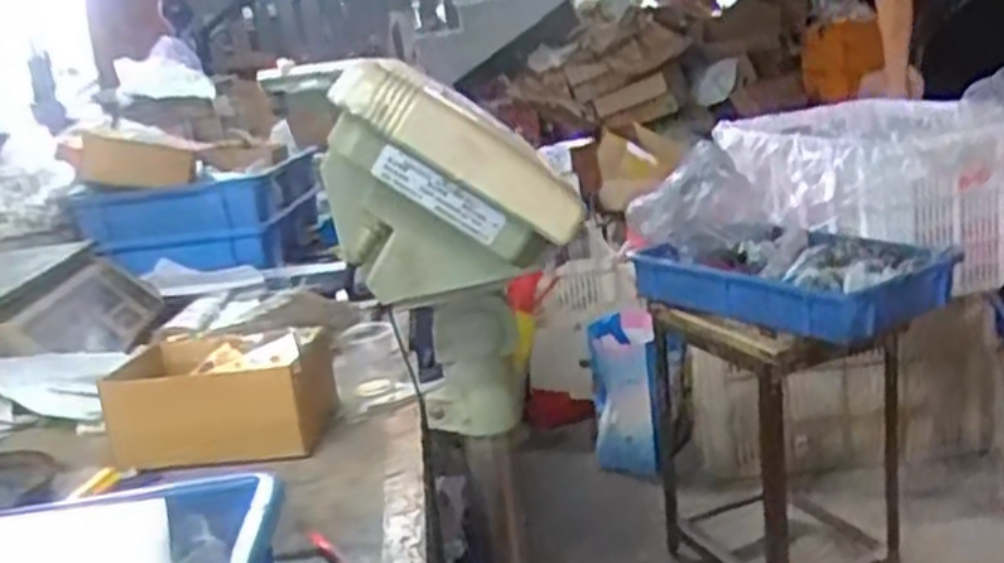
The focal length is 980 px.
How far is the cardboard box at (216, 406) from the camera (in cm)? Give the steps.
Edge pixels: (101, 407), (336, 391)
Real size ≈ 18.4 cm
Apparent size = √((336 − 101)² + (407 − 391)²) = 236 px
Distance = focal length × real size / apparent size = 980 × 18.4 / 236 = 76.4 cm
